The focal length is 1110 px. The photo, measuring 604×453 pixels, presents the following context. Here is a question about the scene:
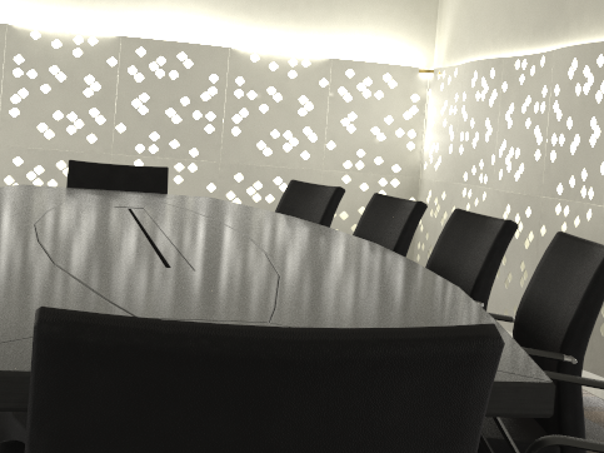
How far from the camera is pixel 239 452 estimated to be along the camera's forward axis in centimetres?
98

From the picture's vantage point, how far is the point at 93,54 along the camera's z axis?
6.15 m

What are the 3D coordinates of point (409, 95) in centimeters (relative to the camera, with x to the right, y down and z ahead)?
(64, -77, 651)

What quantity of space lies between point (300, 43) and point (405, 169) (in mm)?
970

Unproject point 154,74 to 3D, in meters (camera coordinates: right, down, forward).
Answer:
(-0.81, -0.84, 6.21)

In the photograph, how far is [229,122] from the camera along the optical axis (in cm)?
632

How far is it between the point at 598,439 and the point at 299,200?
1470 millimetres

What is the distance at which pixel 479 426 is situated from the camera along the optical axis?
1.05 m

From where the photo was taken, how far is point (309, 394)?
3.17 ft

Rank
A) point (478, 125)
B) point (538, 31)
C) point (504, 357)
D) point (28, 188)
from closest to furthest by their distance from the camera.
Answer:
point (504, 357), point (28, 188), point (538, 31), point (478, 125)

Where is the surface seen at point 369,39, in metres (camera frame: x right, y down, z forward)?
(0.40, -1.12, 6.58)

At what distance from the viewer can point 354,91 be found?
644 centimetres

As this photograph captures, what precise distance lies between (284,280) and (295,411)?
3.48ft

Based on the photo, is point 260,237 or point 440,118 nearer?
point 260,237

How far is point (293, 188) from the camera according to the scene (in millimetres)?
4458

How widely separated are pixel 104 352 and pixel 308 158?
5.51m

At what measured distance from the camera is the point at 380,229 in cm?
369

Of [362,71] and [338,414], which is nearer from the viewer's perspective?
[338,414]

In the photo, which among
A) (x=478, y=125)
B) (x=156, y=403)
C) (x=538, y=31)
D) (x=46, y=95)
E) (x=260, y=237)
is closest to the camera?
(x=156, y=403)

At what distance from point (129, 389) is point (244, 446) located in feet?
0.37

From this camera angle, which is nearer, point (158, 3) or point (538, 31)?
point (538, 31)

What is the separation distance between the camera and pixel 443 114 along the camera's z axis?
20.4 feet

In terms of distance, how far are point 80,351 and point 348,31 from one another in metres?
5.77
